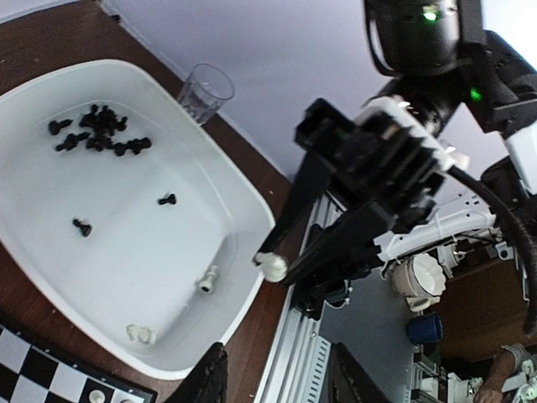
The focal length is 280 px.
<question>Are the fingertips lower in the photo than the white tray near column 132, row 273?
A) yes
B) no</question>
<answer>A</answer>
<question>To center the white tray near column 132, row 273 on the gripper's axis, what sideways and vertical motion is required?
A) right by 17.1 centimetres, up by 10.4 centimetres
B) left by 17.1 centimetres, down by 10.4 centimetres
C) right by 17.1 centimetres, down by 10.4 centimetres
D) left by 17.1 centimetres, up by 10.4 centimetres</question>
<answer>B</answer>
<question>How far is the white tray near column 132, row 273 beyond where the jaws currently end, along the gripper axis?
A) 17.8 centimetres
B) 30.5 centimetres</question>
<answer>A</answer>
